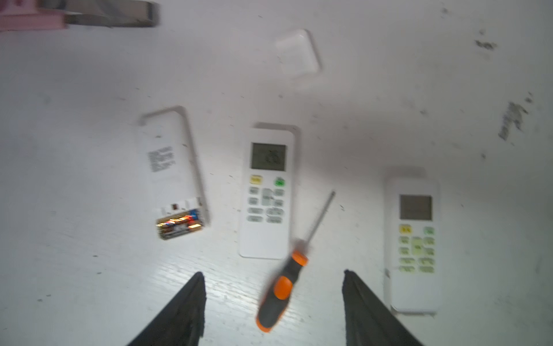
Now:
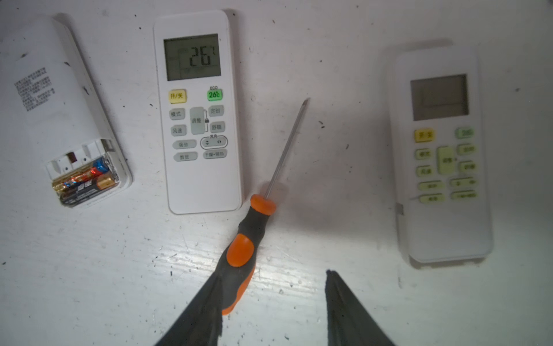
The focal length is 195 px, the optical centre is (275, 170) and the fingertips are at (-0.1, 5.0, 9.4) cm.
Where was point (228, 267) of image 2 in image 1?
[274, 298]
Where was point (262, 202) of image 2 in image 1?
[300, 256]
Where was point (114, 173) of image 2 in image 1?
[202, 221]
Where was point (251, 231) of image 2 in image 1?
[292, 275]
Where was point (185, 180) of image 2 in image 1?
[252, 234]
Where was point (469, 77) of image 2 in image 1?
[433, 199]
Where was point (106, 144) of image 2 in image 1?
[199, 200]
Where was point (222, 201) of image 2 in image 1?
[275, 252]
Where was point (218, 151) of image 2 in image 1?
[277, 218]
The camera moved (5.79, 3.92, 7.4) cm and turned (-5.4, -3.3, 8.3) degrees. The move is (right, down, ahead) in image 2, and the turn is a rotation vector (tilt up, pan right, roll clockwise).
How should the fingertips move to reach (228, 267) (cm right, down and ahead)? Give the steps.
Same point in image 1: (274, 298)
Lens distortion: small
Corrected for the turn = (274, 298) rotated by (5.4, 3.3, -8.3) degrees = (301, 272)
Shift in x = 301 - 228 = 73 px
Pixels from centre = 301 - 275 = 26 px
Depth = (focal length * move right - pixels from centre * move ahead) / shift = (195 * 5.79 - 26 * 7.4) / 73 = (1129.05 - 192.4) / 73 = 936.65 / 73 = 12.8 cm
Right of the camera ≈ -3.1 cm
Down from the camera ≈ 6.0 cm
Offset = (right, down, depth) - fingertips = (-3.1, 6.0, 12.8) - (-0.1, 5.0, 9.4) = (-3.0, 1.0, 3.4) cm
Is that point where the fingertips would close? no
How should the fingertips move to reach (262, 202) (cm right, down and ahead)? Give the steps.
Same point in image 1: (300, 256)
Lens distortion: small
Corrected for the turn = (300, 256) rotated by (5.4, 3.3, -8.3) degrees = (321, 231)
Shift in x = 321 - 262 = 59 px
Pixels from centre = 321 - 275 = 46 px
Depth = (focal length * move right - pixels from centre * move ahead) / shift = (195 * 5.79 - 46 * 7.4) / 59 = (1129.05 - 340.4) / 59 = 788.65 / 59 = 13.4 cm
Right of the camera = (x - centre x) * depth / focal length = (262 - 275) * 13.4 / 195 = -0.9 cm
Down from the camera = (y - centre y) * depth / focal length = (202 - 170) * 13.4 / 195 = 2.2 cm
Offset = (right, down, depth) - fingertips = (-0.9, 2.2, 13.4) - (-0.1, 5.0, 9.4) = (-0.8, -2.8, 4.0) cm
Is that point where the fingertips would close? no
